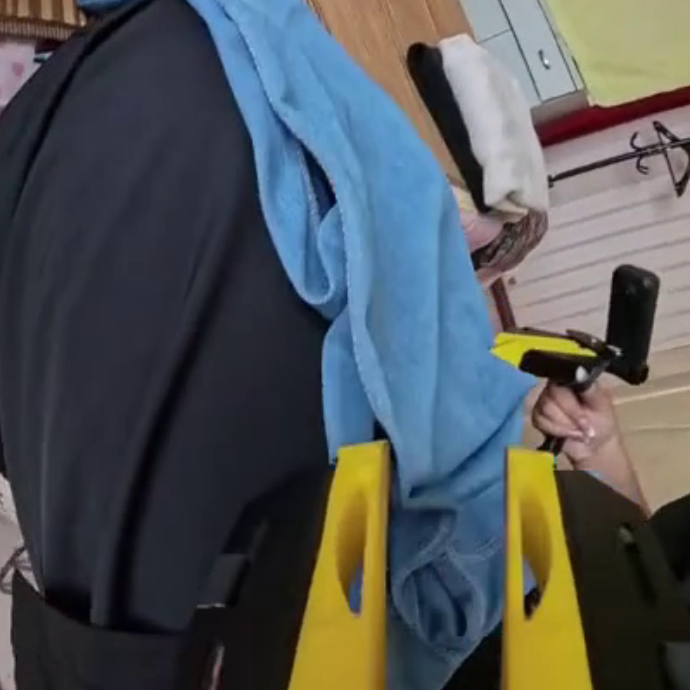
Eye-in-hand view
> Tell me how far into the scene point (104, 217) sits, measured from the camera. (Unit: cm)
24.5
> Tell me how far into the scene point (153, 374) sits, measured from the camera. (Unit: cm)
23.1
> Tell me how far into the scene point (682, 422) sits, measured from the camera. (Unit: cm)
158.5
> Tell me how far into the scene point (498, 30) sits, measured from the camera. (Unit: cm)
258.6
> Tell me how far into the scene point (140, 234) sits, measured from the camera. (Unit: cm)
24.4
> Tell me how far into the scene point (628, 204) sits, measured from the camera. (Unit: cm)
287.3
